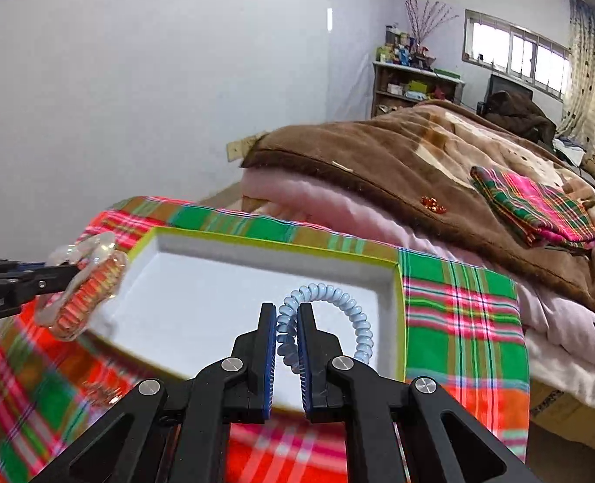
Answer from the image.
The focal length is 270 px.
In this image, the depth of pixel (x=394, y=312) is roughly 22.3 centimetres.
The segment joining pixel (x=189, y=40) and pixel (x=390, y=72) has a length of 177.4 centimetres.
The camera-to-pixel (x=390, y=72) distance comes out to 186.1 centimetres.
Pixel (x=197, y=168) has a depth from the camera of 107.8 centimetres.
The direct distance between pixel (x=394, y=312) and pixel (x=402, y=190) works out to 29.8 centimetres.
